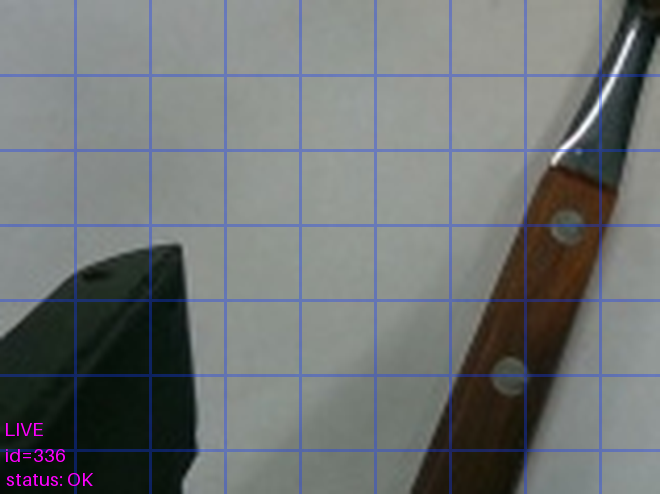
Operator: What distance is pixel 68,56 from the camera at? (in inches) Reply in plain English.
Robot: Roughly 6.6 inches.
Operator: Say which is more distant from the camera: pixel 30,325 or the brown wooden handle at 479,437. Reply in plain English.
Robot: My answer is the brown wooden handle at 479,437.
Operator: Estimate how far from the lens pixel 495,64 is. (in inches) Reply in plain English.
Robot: 6.5 inches or so.
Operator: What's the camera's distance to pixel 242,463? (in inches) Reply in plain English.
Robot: 5.8 inches.
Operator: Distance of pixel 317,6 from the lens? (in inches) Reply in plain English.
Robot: Somewhere near 6.6 inches.
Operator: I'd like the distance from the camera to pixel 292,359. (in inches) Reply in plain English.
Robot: It's about 6.0 inches away.
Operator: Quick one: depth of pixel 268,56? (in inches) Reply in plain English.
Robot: Looks like 6.5 inches.
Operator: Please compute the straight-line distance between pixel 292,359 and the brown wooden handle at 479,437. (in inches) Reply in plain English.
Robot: Approximately 1.3 inches.
